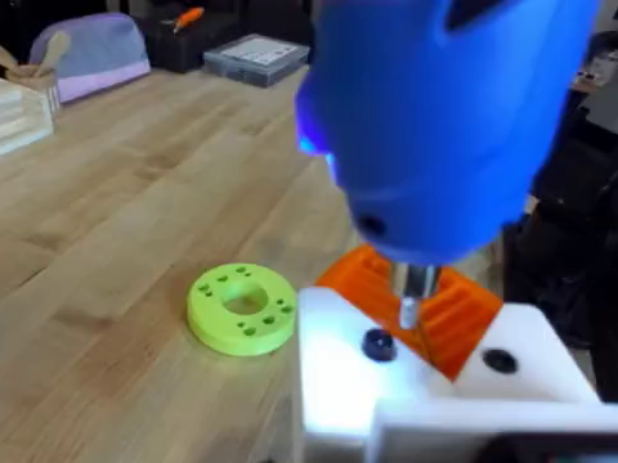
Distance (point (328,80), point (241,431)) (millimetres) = 275
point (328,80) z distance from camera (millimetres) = 84
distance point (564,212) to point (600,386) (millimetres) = 141
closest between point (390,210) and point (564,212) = point (390,210)
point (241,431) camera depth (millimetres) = 303
